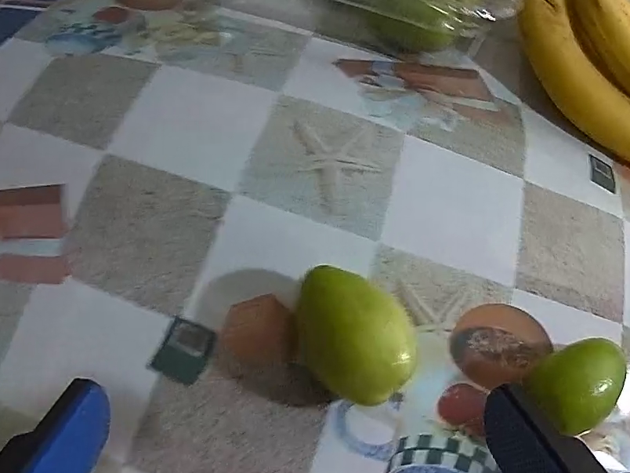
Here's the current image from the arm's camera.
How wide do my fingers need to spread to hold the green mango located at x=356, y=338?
Approximately 0.046 meters.

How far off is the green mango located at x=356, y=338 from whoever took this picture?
0.153 meters.

